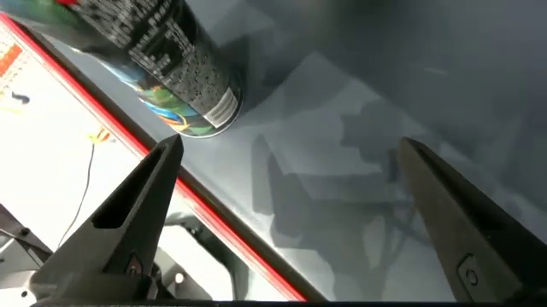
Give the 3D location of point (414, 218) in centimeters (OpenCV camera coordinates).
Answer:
(10.8, 5.0, 20.9)

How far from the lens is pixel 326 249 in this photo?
210mm

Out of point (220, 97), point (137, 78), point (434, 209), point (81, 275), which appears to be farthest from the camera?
point (220, 97)

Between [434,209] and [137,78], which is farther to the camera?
[137,78]

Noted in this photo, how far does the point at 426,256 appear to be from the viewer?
0.20 m

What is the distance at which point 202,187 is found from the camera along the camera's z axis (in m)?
0.23

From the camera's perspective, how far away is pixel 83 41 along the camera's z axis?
9.6 cm

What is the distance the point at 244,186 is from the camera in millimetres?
228

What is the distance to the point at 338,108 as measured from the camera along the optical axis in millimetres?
233

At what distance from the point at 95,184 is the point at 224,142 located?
3.779ft

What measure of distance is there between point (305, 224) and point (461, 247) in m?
0.14

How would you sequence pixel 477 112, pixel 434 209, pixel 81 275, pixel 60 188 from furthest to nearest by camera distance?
pixel 60 188, pixel 477 112, pixel 434 209, pixel 81 275

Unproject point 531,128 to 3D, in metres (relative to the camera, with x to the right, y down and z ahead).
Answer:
(0.202, -0.019, 0.214)

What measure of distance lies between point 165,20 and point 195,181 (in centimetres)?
14.4

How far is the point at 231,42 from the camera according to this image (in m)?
0.26

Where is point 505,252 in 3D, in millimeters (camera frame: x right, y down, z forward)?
(57, 25, 67)

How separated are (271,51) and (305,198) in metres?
0.13

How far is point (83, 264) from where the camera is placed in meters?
0.07

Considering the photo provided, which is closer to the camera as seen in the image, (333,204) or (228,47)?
(333,204)

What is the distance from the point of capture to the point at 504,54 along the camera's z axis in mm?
228

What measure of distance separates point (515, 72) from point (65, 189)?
1409 mm

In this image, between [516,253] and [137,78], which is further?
[137,78]

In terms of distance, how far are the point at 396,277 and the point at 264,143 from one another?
0.466ft
